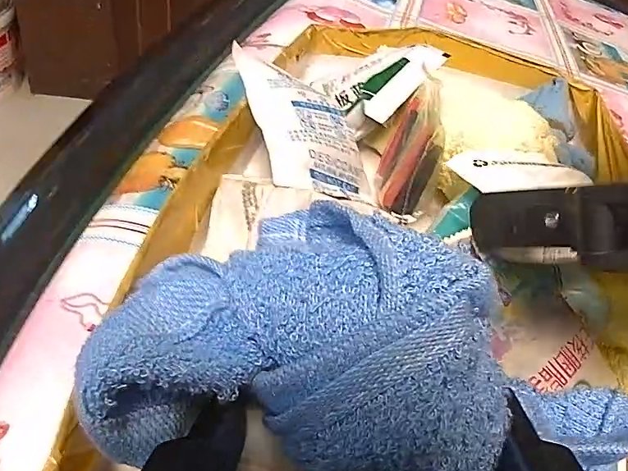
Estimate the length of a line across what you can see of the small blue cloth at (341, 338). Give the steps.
Actual span ≈ 5.3 cm
Endpoints: (298, 465), (384, 217)
Apparent span = √((384 − 298)² + (465 − 217)²) = 262 px
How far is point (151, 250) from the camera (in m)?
0.147
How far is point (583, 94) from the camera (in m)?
0.277
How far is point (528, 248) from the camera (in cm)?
14.6
